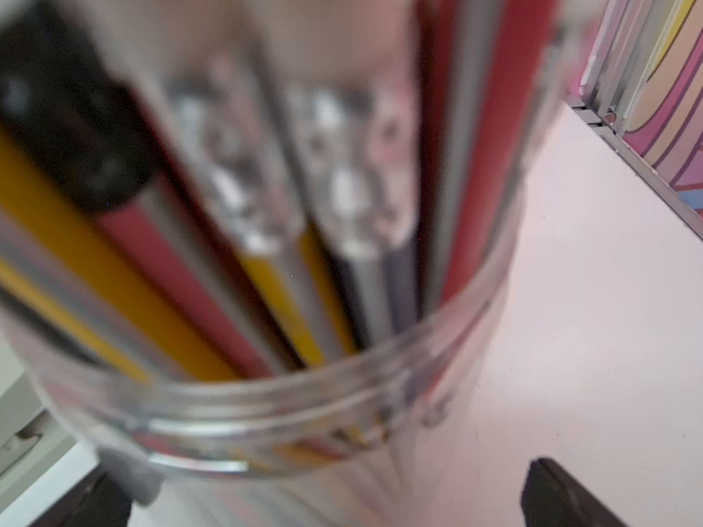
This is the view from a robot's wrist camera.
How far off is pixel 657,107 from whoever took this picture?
Depth: 0.364 meters.
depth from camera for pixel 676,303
0.237 meters or so.
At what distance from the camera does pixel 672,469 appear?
The depth is 0.183 meters.
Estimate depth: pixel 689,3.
Maybe 0.328 meters.
